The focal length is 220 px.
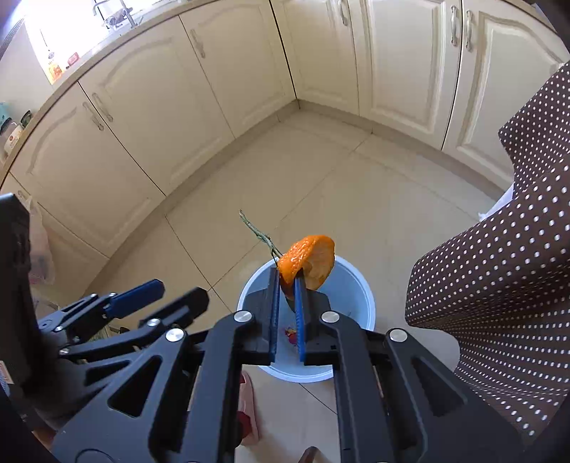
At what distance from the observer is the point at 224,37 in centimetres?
64.3

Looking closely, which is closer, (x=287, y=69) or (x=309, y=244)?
(x=309, y=244)

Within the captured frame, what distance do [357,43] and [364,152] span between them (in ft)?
1.55

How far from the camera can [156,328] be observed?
89 mm

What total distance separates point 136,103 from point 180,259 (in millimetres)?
632

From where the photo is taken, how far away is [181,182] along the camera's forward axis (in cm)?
91.4

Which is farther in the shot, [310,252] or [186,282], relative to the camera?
[186,282]

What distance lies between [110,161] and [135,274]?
0.51 meters

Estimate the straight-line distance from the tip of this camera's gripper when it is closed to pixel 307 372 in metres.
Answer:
0.32

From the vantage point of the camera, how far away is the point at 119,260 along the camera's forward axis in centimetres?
82.9

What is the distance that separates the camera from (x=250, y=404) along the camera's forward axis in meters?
0.45

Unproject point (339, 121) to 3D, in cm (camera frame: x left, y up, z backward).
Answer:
(-27.1, 51.2, -104.4)

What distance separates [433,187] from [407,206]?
6.33 inches

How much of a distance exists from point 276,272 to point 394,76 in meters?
0.84

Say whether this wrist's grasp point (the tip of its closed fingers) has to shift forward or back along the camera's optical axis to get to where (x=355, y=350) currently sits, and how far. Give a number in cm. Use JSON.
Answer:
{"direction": "back", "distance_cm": 7.0}

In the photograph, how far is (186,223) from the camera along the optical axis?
0.88 meters

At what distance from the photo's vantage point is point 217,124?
88.4cm

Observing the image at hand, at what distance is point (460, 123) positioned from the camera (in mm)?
534

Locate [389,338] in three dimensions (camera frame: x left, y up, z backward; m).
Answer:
(-0.035, -0.041, -0.062)

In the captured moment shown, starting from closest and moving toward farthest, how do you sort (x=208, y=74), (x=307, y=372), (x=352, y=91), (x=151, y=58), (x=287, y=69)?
(x=307, y=372) → (x=151, y=58) → (x=208, y=74) → (x=352, y=91) → (x=287, y=69)

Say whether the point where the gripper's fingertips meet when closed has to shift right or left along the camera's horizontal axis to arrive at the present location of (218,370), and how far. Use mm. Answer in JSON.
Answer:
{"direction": "left", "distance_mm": 20}

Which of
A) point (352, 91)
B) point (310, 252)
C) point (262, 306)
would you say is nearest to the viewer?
point (262, 306)

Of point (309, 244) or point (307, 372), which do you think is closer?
point (309, 244)

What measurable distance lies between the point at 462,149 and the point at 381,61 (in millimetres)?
443

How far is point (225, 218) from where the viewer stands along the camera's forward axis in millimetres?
845

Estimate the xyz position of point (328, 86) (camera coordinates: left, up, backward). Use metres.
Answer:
(-0.195, 0.629, -0.887)

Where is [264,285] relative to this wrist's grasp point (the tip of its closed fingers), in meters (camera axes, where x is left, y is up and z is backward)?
(0.044, -0.090, -0.278)
